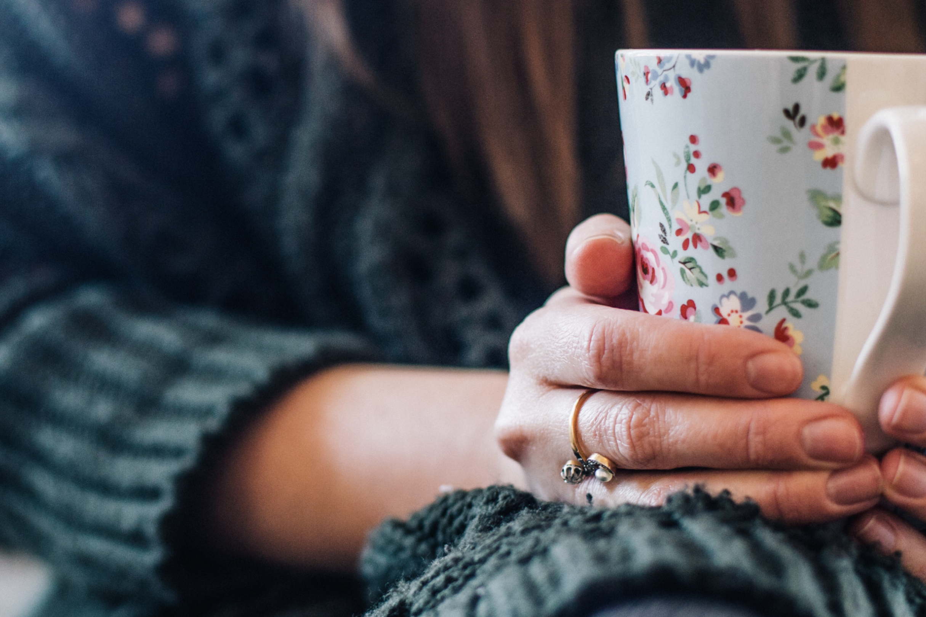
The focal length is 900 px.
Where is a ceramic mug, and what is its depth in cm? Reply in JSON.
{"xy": [823, 201], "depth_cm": 17.6}
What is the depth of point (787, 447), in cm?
18.8
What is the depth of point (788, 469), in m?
0.192
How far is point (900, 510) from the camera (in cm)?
19.9
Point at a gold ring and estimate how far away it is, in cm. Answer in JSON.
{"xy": [580, 459], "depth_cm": 21.5}
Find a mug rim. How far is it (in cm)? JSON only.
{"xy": [820, 54], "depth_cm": 17.1}
